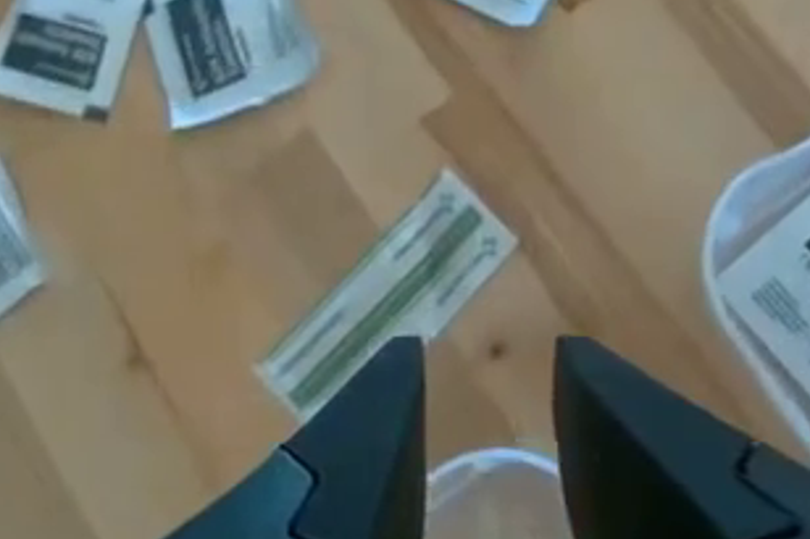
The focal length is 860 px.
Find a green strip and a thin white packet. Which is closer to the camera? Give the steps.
Green strip: pixel (406, 293), depth ≈ 26.8 cm
Thin white packet: pixel (59, 48), depth ≈ 29.6 cm
Comparison: 26.8 < 29.6
Closer: green strip
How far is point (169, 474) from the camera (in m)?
0.28
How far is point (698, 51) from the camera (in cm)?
26.1
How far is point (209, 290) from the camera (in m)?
0.28
